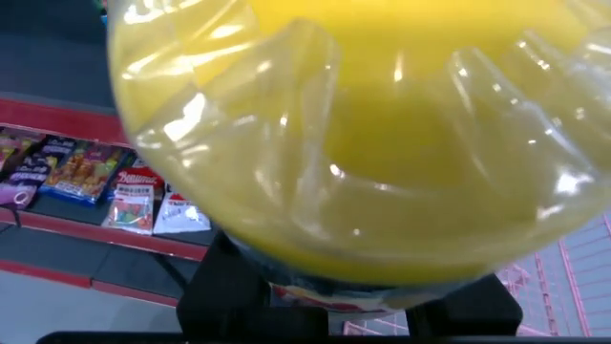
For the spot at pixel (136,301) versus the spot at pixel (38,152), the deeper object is the spot at pixel (136,301).
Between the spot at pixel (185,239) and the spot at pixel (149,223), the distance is 3.9 inches.
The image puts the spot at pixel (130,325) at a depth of 42.2 inches.
